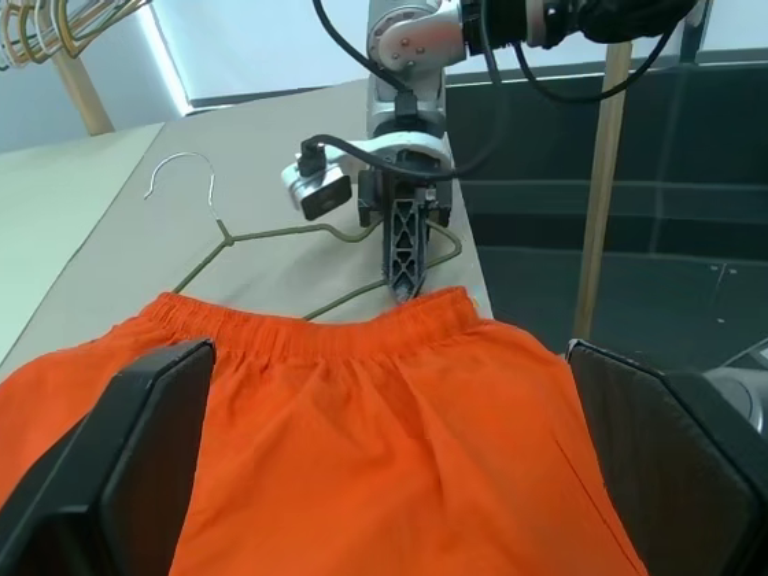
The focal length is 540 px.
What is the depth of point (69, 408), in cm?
36.5
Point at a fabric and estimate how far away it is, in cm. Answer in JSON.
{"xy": [398, 473], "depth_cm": 28.7}
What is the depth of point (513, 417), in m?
0.293
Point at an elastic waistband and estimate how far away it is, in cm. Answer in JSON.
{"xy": [438, 316], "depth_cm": 35.5}
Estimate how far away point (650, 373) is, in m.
0.080
